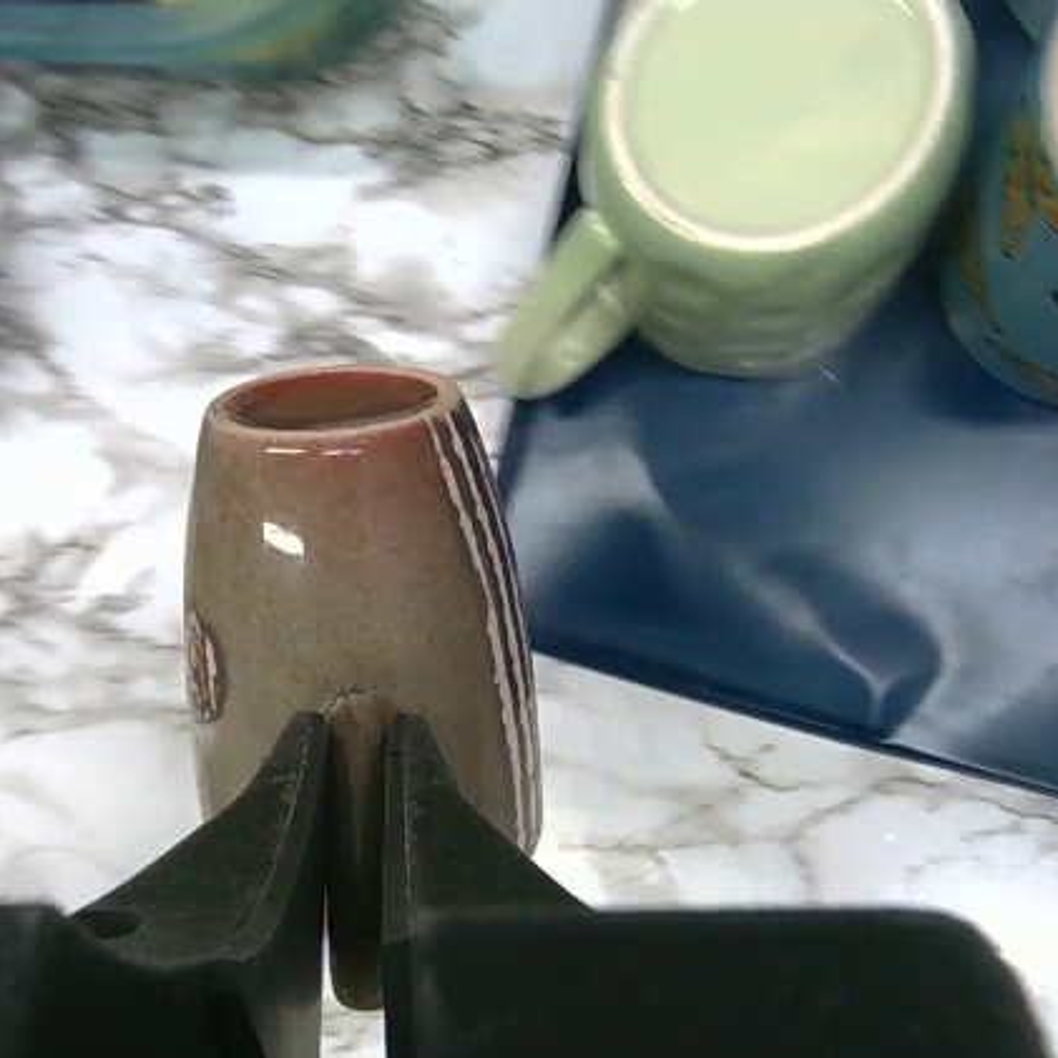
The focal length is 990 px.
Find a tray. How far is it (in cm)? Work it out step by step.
Pixel: (875, 551)
Endpoints: (826, 735), (938, 305)
Size in pixels = √((938 − 826)² + (735 − 305)²) = 444 px
Physical size ≈ 12.8 cm
Depth = focal length × physical size ÷ size in pixels = 990 × 12.8 ÷ 444 = 28.5 cm
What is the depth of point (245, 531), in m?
0.15
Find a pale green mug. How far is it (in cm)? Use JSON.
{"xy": [775, 144], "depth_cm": 20.9}
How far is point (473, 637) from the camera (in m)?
0.15
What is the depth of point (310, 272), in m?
0.34
